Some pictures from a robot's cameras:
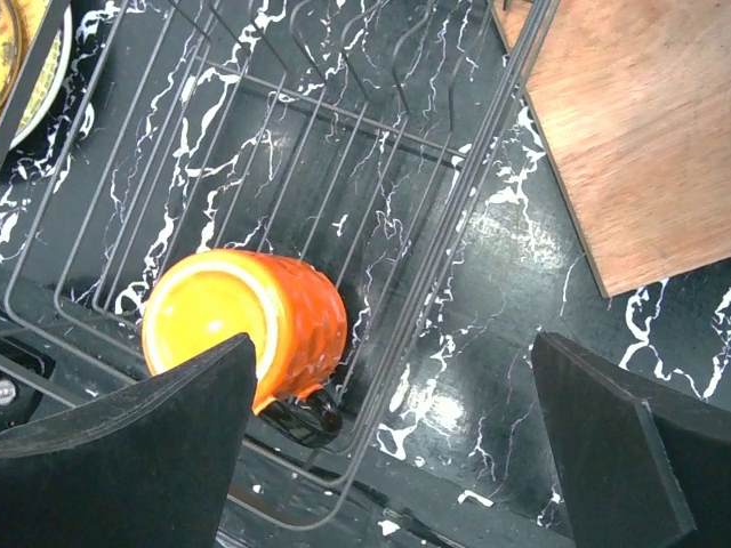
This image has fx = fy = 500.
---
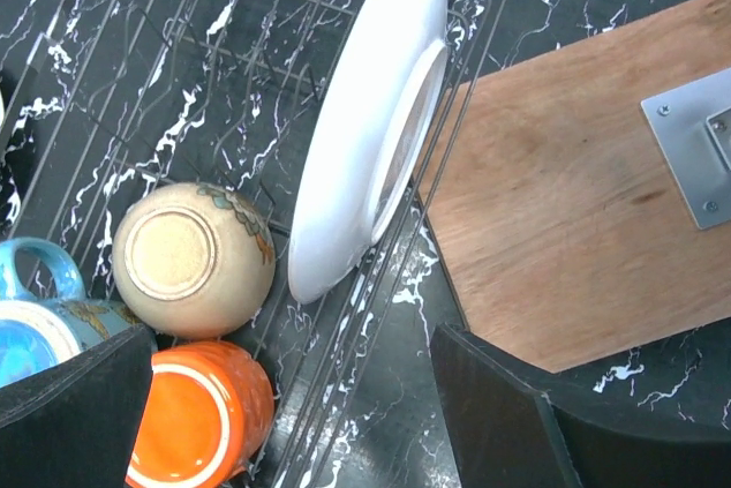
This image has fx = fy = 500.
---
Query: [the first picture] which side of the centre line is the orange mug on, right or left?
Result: Left
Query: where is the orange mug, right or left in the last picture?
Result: Left
